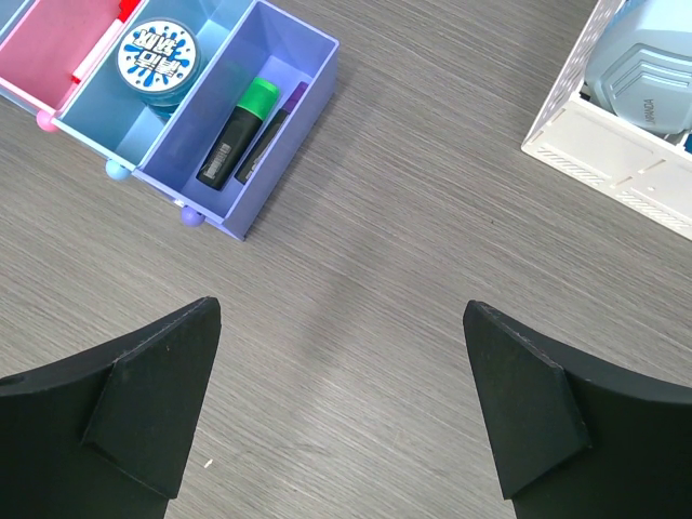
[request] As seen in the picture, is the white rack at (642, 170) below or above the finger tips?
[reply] In the picture, the white rack at (642, 170) is above the finger tips.
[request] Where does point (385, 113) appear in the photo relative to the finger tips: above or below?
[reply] Point (385, 113) appears above the finger tips in the photo.
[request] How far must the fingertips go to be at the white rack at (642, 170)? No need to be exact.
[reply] Straight-line range from the fingertips to the white rack: 12 in.
